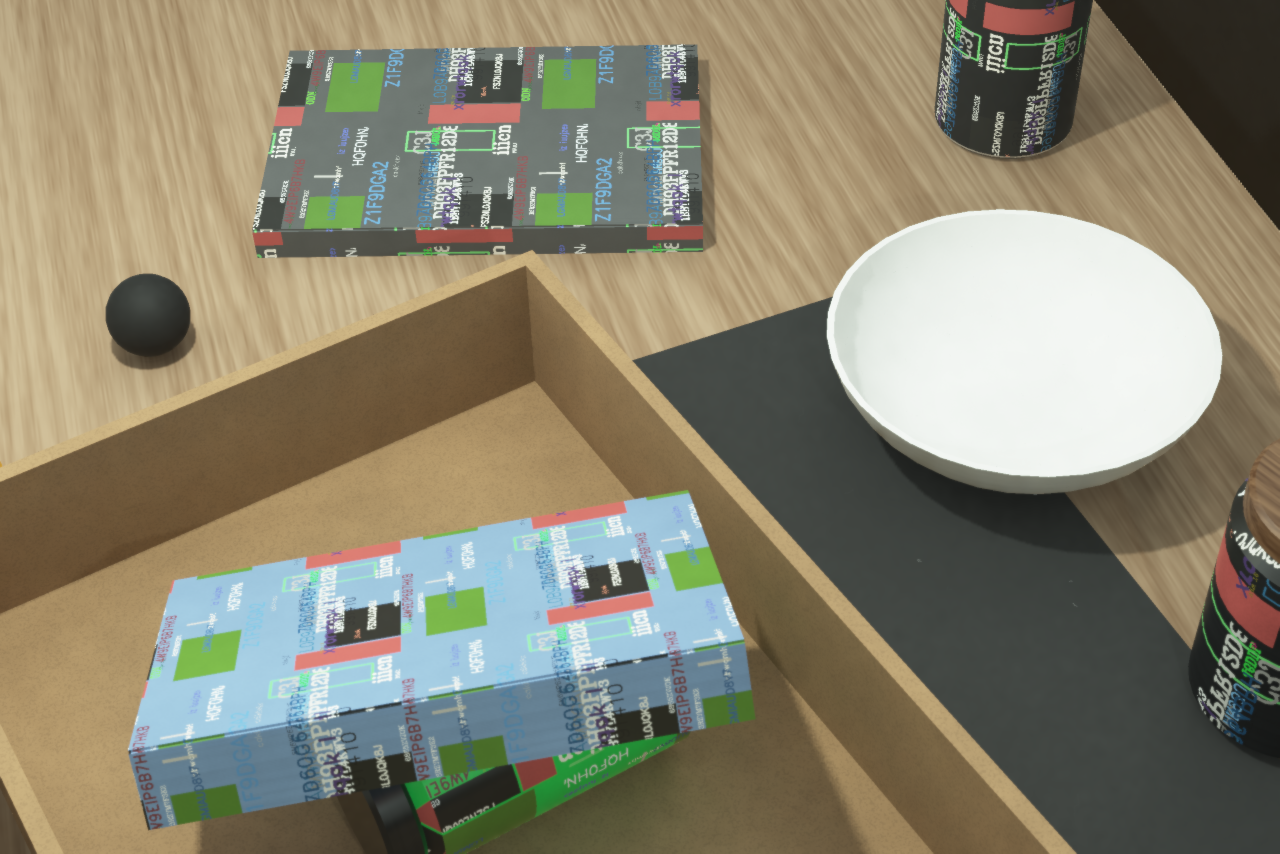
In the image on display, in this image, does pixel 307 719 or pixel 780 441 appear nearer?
pixel 307 719

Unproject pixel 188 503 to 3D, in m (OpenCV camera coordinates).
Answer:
(-0.197, 0.033, 0.887)

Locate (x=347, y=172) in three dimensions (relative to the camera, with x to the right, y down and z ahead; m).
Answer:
(-0.151, -0.132, 1.051)

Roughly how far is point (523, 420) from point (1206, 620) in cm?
32.1

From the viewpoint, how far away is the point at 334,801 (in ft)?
2.614

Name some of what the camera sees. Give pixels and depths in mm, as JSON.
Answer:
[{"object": "ball", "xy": [147, 315], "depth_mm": 954}]

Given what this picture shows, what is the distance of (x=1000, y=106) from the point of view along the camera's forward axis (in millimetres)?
1048

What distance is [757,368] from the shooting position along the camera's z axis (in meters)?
0.968

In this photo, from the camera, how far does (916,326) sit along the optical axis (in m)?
0.967

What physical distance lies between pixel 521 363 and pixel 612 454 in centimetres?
7.2

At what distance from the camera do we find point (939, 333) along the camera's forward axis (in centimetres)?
97.0

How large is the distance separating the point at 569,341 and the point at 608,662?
0.860 feet

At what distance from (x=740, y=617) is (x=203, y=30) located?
53.5 cm

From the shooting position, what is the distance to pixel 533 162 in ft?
3.456

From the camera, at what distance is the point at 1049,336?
0.971m

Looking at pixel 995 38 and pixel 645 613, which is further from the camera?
pixel 995 38

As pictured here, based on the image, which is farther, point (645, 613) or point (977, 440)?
point (977, 440)

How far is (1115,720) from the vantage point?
0.820 meters
